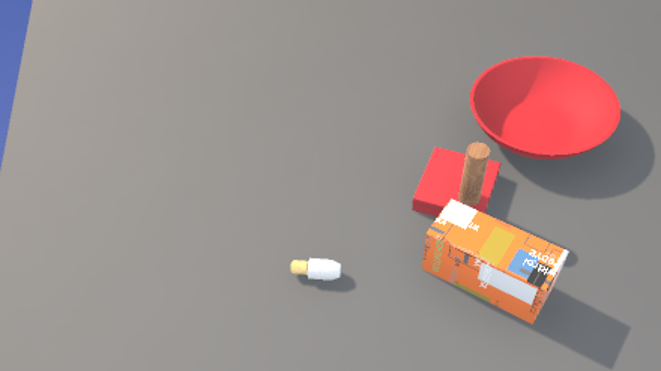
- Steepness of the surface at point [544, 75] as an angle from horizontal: 51°
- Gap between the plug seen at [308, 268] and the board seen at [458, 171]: 8 cm
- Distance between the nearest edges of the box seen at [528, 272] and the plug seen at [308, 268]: 6 cm
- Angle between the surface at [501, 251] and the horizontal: 0°
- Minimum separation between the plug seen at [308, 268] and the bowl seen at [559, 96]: 17 cm
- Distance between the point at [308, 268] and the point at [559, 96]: 29 cm
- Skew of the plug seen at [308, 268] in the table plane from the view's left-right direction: 8°
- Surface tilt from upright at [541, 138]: 90°
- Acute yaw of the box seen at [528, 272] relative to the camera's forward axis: 52°
